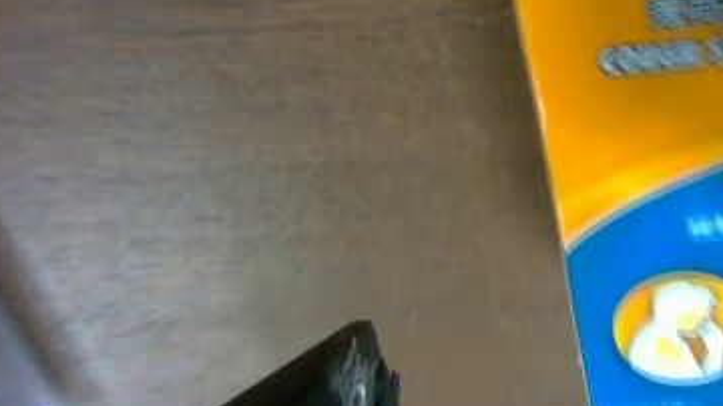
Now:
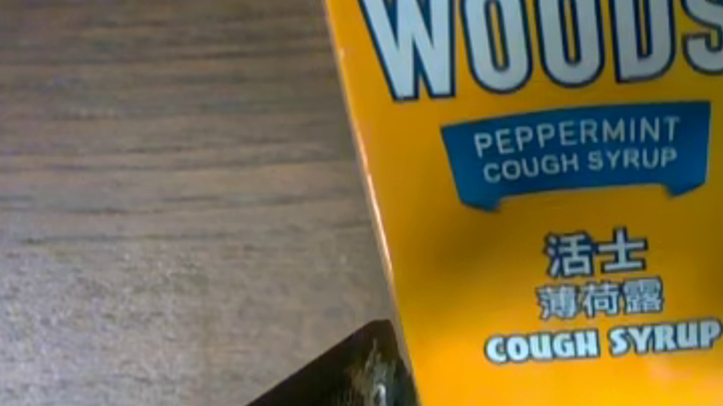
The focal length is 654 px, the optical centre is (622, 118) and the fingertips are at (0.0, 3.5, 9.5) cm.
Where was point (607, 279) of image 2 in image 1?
out of view
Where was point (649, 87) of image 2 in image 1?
out of view
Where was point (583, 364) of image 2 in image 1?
[685, 74]
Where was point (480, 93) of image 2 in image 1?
out of view
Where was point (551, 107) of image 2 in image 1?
out of view
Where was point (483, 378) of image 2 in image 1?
[596, 88]
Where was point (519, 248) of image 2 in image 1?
out of view
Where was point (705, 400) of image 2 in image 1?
out of view
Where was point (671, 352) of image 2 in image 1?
out of view
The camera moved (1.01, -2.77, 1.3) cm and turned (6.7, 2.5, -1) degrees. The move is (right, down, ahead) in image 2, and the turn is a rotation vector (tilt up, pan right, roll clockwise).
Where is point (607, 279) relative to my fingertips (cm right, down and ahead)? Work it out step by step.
Match in image 1: out of view, so can't triangulate
Depth by eye ≈ 8.4 cm
Right of the camera = (x - centre x) * depth / focal length = (607 - 622) * 8.4 / 654 = -0.2 cm
Down from the camera = (y - centre y) * depth / focal length = (279 - 118) * 8.4 / 654 = 2.1 cm
From the fingertips = (right, down, depth) - fingertips = (-0.2, 2.1, 8.4) - (0.0, 3.5, 9.5) = (-0.2, -1.4, -1.1) cm
If I closed now, would that point be between the fingertips? maybe
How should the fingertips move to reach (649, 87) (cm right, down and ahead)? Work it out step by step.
Match in image 1: out of view, so can't triangulate
Depth by eye ≈ 7.7 cm
Right of the camera = (x - centre x) * depth / focal length = (649 - 622) * 7.7 / 654 = 0.3 cm
Down from the camera = (y - centre y) * depth / focal length = (87 - 118) * 7.7 / 654 = -0.4 cm
From the fingertips = (right, down, depth) - fingertips = (0.3, -0.4, 7.7) - (0.0, 3.5, 9.5) = (0.3, -3.9, -1.8) cm
If I closed now, would that point be between the fingertips? no
